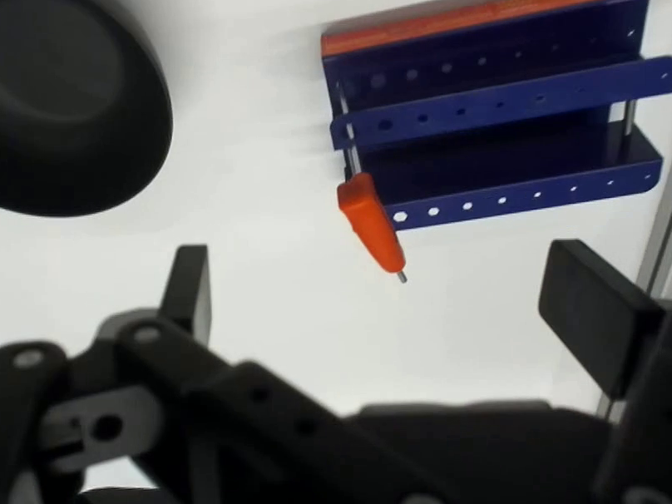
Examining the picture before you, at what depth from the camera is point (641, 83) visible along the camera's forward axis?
1.061 feet

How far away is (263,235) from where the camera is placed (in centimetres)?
44.5

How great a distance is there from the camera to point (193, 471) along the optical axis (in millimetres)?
98

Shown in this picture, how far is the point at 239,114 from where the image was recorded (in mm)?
383

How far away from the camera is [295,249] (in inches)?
17.86

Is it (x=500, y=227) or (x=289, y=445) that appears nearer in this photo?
(x=289, y=445)

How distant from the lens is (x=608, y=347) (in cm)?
13.8

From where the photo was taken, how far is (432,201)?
34.9cm

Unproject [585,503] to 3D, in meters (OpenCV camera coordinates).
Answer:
(0.030, 0.031, 0.077)

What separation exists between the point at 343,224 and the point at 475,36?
159 millimetres

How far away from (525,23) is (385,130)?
9.0 cm

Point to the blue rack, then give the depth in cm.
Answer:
(520,100), 33.1 cm

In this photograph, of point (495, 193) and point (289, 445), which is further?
point (495, 193)

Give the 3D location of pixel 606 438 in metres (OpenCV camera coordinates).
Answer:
(0.036, 0.025, 0.086)

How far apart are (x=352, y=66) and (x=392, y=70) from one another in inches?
0.88

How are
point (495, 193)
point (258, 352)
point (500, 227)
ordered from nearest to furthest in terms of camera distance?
point (495, 193) < point (500, 227) < point (258, 352)

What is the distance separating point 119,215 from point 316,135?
0.523 ft

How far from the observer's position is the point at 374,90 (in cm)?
34.9
